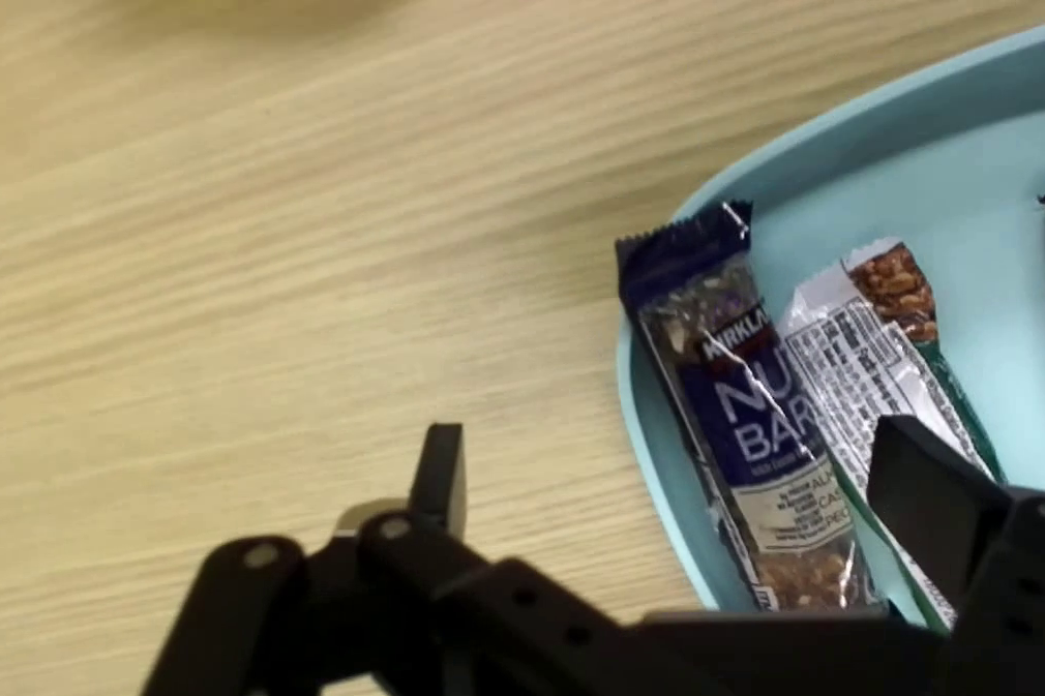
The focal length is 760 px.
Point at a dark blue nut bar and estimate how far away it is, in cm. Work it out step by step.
Location: (751, 414)
Edge pixels: (686, 442), (809, 400)
Span in pixels = √((809 - 686)² + (442 - 400)²) = 130 px
True span ≈ 3.6 cm
Distance from the camera = focal length · true span / span in pixels = 760 · 3.6 / 130 = 21.0 cm
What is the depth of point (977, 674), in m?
0.075
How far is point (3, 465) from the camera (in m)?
0.306
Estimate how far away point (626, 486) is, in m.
0.257
